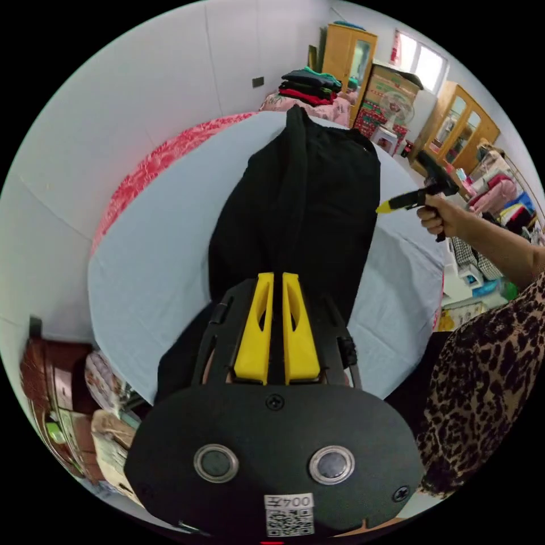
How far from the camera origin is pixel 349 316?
1.031 ft

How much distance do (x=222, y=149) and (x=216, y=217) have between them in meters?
0.34

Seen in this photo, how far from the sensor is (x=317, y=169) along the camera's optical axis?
0.39 meters

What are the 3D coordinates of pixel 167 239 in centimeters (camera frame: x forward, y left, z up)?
(36.8, 28.4, 10.0)

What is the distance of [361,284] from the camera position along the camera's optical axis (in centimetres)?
33.7

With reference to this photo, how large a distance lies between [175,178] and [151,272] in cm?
34.1

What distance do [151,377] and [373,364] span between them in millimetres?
514

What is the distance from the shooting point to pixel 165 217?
1.266 feet

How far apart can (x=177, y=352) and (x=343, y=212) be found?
0.51m

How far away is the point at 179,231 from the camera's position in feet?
1.23

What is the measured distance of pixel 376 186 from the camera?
405 millimetres

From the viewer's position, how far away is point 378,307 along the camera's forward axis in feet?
1.05

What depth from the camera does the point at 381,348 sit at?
29.4 cm

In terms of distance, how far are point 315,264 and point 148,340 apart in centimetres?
43.0

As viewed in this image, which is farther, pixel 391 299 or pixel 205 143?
pixel 205 143

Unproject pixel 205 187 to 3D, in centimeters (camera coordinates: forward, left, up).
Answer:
(41.0, 20.3, 26.9)

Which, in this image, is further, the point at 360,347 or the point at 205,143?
the point at 205,143

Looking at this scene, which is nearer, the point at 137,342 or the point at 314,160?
the point at 137,342

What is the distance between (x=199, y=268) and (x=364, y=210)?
44.8cm

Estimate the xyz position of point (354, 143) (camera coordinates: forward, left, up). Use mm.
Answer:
(448, -317, 521)

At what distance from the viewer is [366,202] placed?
0.38m
